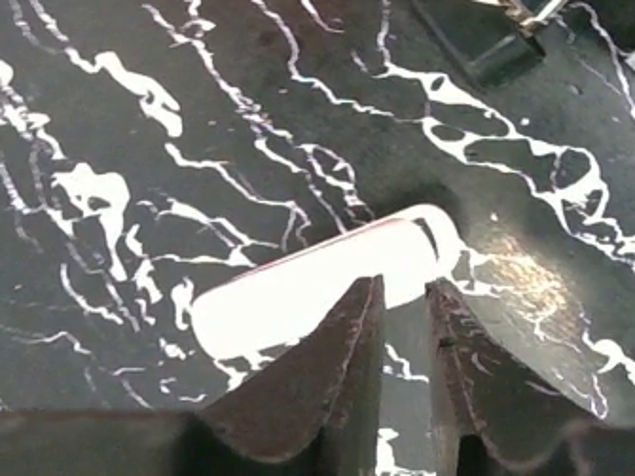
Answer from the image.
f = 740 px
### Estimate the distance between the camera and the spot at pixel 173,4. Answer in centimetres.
32.4

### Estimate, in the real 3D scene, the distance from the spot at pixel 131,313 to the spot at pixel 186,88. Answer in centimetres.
10.8

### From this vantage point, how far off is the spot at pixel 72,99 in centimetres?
35.1

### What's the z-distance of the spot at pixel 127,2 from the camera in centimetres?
33.2

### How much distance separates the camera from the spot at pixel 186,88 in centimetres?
32.8

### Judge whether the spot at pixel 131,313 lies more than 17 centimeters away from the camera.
Yes

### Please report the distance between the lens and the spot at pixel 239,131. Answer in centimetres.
32.2

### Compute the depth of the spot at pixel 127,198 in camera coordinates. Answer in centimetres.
34.8

